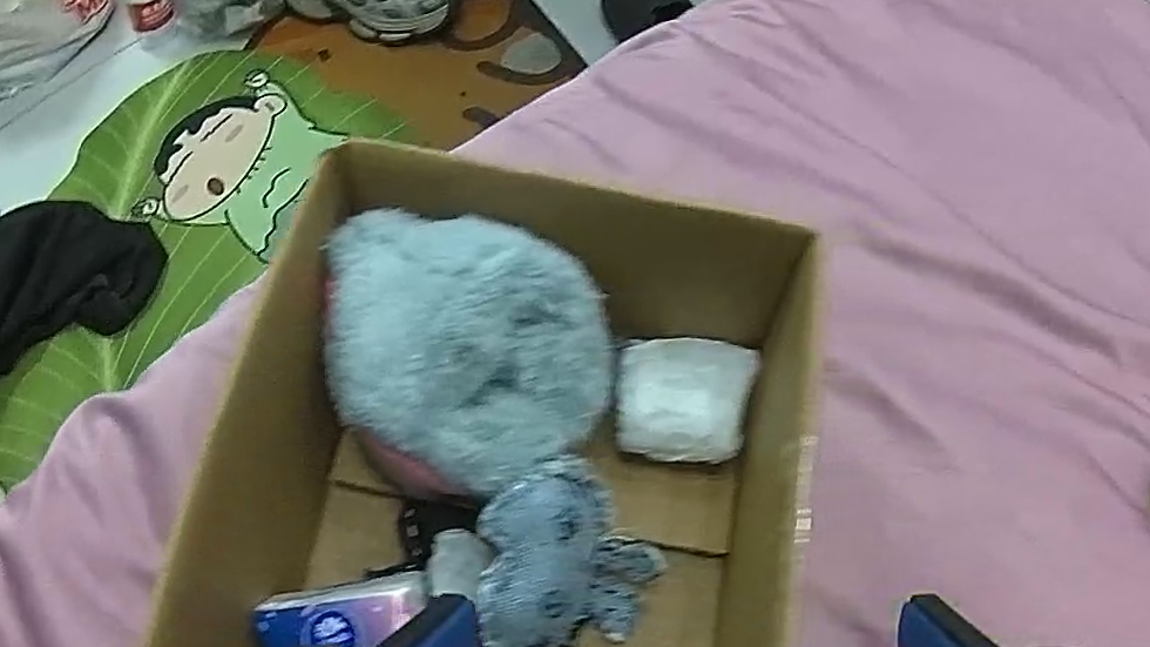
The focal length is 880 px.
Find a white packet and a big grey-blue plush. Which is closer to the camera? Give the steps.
White packet: pixel (684, 398), depth ≈ 27.4 cm
Big grey-blue plush: pixel (466, 348), depth ≈ 22.8 cm
Compare the depths: 22.8 < 27.4
Closer: big grey-blue plush
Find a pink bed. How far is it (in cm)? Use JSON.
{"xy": [1052, 207], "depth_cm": 38.2}
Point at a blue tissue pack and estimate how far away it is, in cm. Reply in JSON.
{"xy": [336, 621], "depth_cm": 22.0}
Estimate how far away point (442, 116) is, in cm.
92.1
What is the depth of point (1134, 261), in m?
0.38
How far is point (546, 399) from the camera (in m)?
0.24
